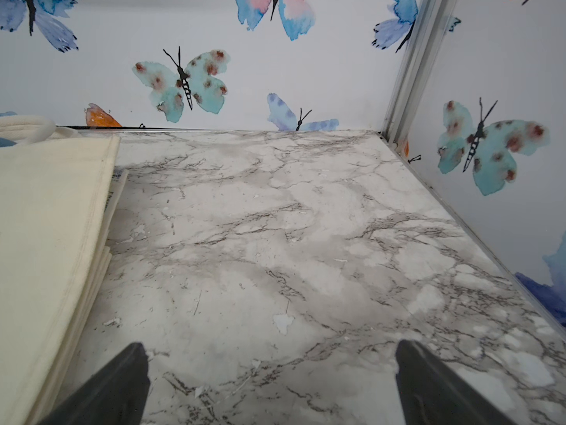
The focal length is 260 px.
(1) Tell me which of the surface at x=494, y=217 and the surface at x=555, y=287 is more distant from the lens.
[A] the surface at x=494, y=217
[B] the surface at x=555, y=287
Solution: A
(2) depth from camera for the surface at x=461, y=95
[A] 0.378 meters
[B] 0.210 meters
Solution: A
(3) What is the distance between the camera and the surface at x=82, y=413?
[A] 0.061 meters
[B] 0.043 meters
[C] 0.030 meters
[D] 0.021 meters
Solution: A
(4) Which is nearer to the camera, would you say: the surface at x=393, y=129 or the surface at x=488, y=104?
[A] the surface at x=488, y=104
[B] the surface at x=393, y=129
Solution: A
